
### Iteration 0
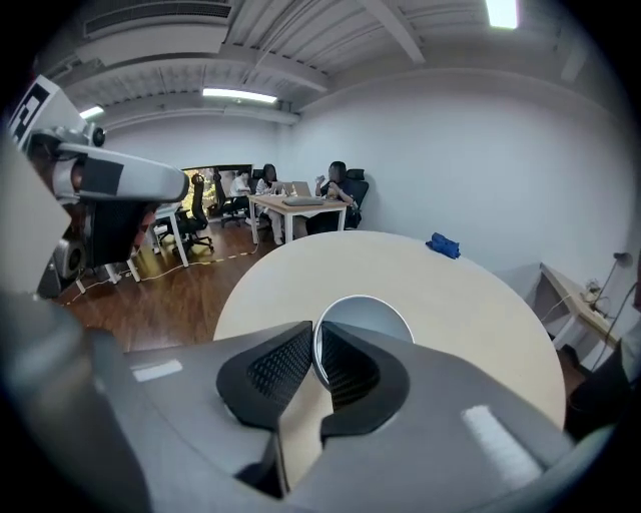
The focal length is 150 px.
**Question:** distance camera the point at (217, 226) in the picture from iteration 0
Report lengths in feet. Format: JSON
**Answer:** {"value_ft": 9.0}


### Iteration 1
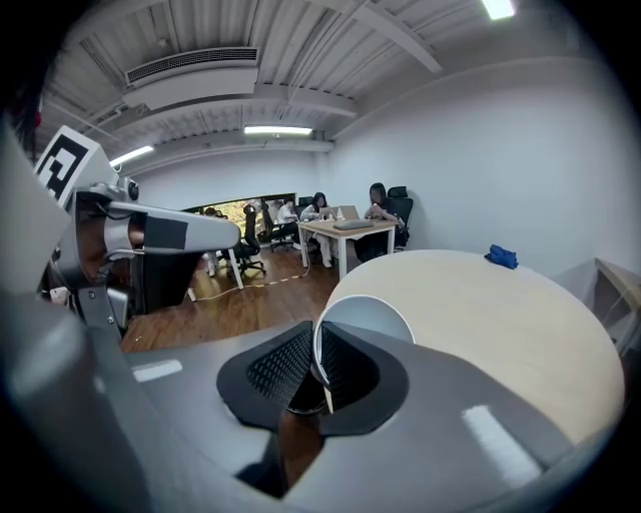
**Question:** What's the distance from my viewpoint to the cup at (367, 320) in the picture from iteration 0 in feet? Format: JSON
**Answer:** {"value_ft": 0.4}

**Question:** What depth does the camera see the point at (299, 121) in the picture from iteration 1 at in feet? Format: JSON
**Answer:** {"value_ft": 8.4}

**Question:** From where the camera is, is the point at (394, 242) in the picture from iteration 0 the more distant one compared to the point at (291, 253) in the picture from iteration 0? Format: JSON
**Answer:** {"value": true}

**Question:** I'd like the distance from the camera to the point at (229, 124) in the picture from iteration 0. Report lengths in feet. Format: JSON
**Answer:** {"value_ft": 7.8}

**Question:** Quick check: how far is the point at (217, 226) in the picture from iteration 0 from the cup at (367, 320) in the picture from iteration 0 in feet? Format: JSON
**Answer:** {"value_ft": 11.2}

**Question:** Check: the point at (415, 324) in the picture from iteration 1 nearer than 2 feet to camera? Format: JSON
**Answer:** {"value": true}

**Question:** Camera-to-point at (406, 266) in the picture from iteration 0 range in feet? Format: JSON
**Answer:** {"value_ft": 1.5}

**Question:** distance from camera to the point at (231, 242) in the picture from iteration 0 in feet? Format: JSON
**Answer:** {"value_ft": 7.0}

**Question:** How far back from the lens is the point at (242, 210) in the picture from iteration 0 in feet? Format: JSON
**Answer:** {"value_ft": 9.9}

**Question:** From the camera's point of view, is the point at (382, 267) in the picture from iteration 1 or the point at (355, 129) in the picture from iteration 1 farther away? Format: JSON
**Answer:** {"value": "point at (355, 129) in the picture from iteration 1"}

